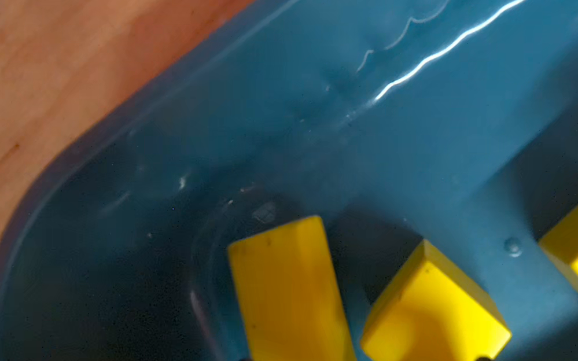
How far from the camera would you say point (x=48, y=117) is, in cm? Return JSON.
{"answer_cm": 17.8}
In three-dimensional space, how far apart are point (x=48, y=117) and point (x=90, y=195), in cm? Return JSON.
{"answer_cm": 9.5}
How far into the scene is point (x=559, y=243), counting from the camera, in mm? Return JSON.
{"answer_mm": 104}
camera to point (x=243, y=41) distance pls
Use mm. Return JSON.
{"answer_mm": 82}
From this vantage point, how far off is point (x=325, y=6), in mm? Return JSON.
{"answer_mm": 84}
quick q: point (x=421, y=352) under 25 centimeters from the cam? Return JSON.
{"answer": true}
